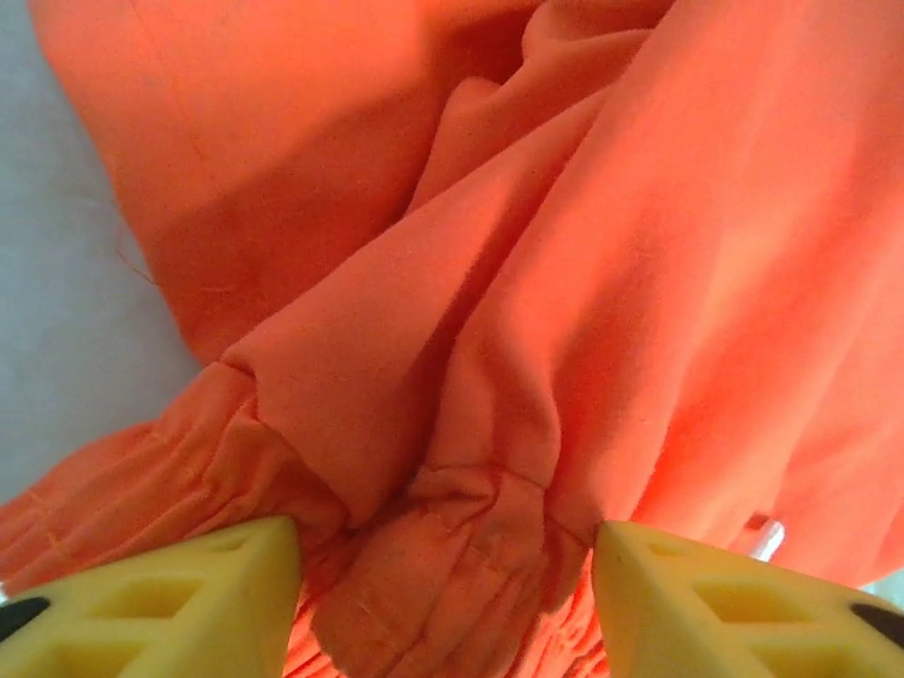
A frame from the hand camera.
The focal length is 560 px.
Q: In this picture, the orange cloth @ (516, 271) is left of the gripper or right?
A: right
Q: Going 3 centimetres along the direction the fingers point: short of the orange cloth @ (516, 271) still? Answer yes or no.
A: no
